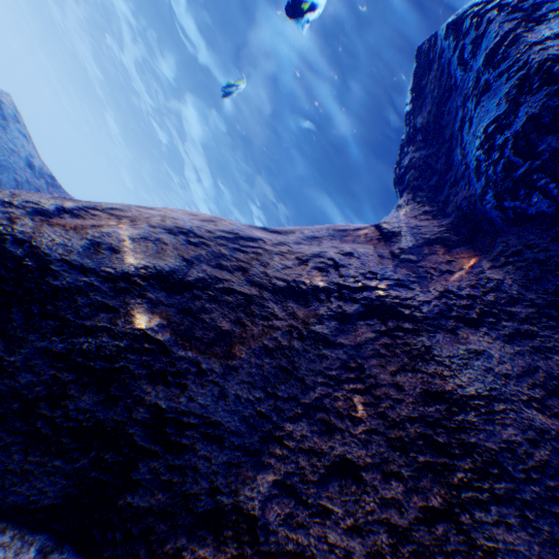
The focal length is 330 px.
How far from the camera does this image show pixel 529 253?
2.18 metres

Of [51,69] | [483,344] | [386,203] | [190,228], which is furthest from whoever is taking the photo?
[51,69]

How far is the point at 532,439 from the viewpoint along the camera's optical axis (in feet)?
5.52

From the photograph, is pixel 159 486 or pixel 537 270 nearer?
pixel 159 486

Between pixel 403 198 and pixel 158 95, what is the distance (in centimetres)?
2157

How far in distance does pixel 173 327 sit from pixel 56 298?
2.08 feet

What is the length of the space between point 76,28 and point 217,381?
3540 centimetres

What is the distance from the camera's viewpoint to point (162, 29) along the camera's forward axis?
51.7 feet

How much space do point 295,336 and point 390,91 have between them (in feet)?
27.1

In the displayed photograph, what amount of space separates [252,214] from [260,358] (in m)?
17.1

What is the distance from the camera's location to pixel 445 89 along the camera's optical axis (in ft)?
9.91

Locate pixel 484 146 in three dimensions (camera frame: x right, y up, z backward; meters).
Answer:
(1.54, 0.99, -2.44)

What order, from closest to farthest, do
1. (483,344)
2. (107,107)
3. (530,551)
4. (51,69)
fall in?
(530,551) → (483,344) → (107,107) → (51,69)

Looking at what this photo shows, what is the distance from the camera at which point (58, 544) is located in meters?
1.56

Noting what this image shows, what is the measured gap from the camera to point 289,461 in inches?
71.5

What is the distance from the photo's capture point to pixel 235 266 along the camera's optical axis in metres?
2.33

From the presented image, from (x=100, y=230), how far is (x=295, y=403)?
158 cm

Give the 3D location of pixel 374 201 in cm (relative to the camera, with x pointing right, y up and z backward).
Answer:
(307, 248, -1051)

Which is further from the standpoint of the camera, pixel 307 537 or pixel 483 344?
pixel 483 344

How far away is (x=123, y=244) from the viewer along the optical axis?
204cm

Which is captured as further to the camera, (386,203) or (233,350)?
(386,203)

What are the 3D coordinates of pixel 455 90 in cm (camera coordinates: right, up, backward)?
(156, 167, -289)

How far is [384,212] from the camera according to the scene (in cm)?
1043
